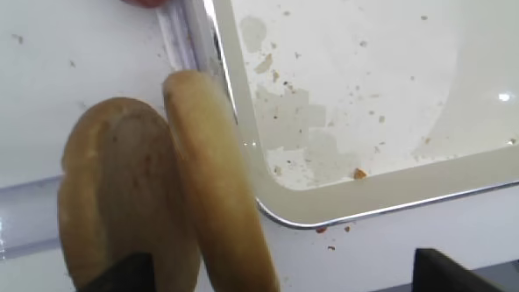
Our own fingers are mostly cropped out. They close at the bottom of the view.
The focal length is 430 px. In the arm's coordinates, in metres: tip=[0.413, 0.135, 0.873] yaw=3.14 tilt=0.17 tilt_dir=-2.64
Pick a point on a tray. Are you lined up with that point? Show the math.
Tray: pixel (394, 188)
Spot straight below the gripper: (282, 273)
Offset right in the image ~ 0.068 m
Offset up in the image ~ -0.003 m
Image right, in the arm's axes = (cos(yaw), sin(yaw)) = (cos(3.14), sin(3.14)) = (-1.000, 0.002)
Image up, in the arm's axes = (-sin(yaw), cos(yaw)) = (-0.002, -1.000)
Move = offset right * image right + offset up * image up = 0.068 * (-1.000, 0.002) + (-0.003) * (-0.002, -1.000) = (-0.068, 0.003) m
Target = tip + move = (0.413, 0.135) + (-0.068, 0.003) = (0.345, 0.138) m
Length of the move = sqrt((-0.068)**2 + 0.003**2) = 0.068 m
Lined up (within 0.02 m)? 0.068 >= 0.02, so no
